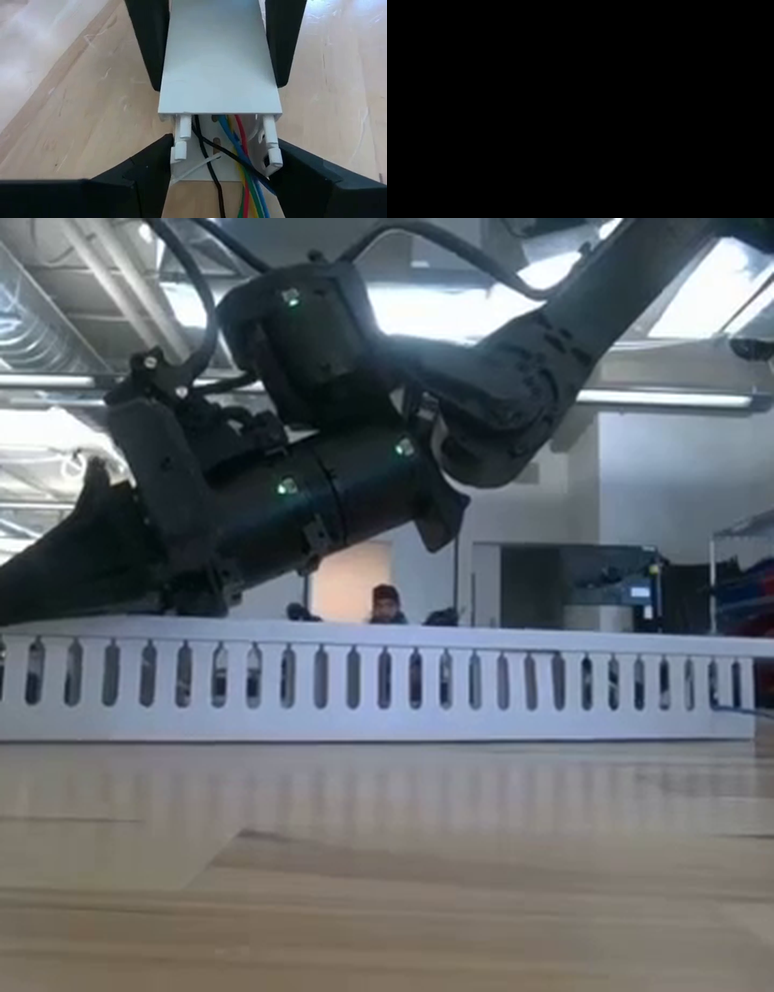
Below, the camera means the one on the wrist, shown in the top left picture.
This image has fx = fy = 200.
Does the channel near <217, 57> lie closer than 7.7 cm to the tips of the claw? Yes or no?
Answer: Yes.
